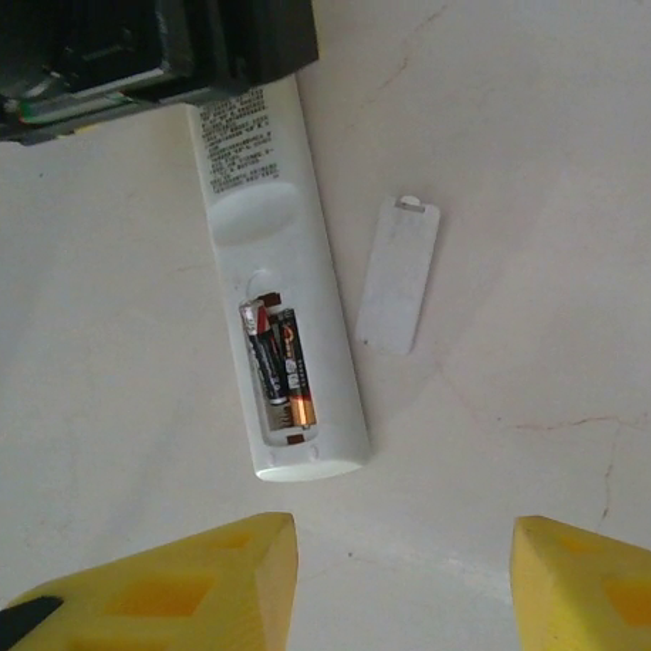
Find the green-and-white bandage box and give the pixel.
Can't see any green-and-white bandage box.

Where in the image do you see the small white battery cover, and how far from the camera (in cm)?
(x=400, y=273), 21.8 centimetres

